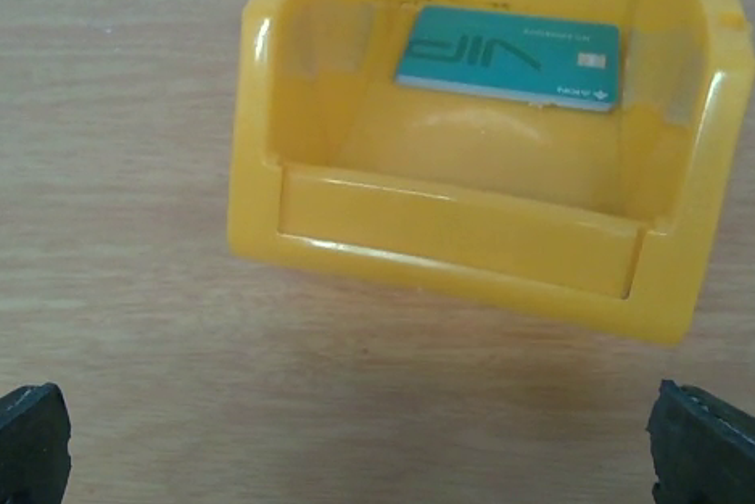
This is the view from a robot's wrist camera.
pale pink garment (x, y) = Not in this picture.
